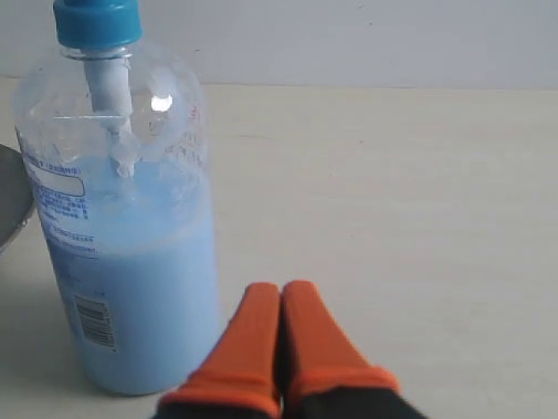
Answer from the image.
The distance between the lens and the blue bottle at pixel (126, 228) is 0.262 m.
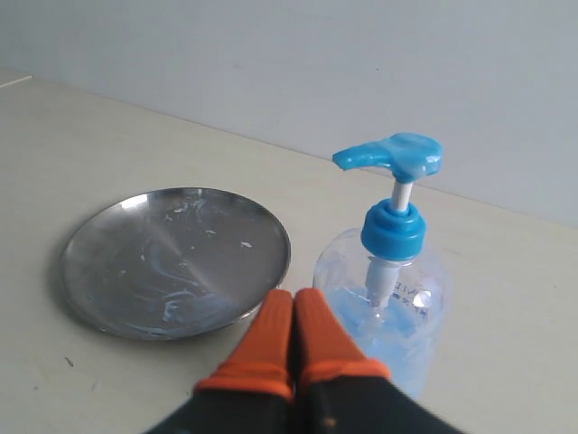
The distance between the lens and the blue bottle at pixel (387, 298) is 0.262 m.
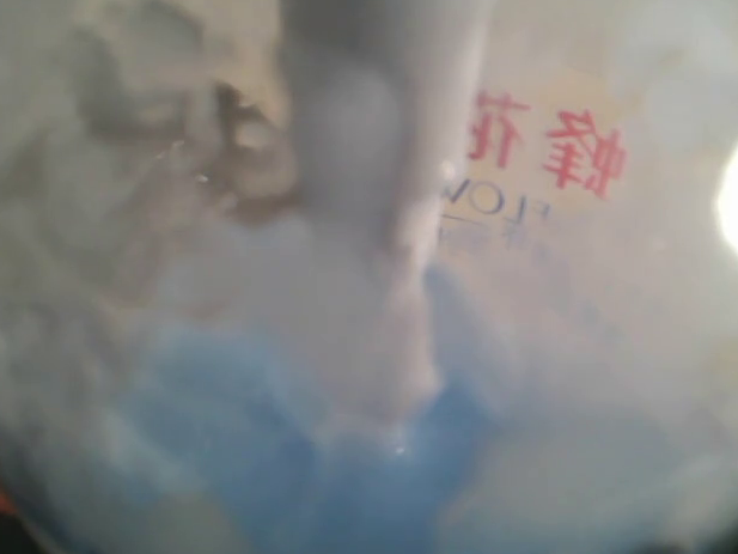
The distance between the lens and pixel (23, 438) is 0.193 m.
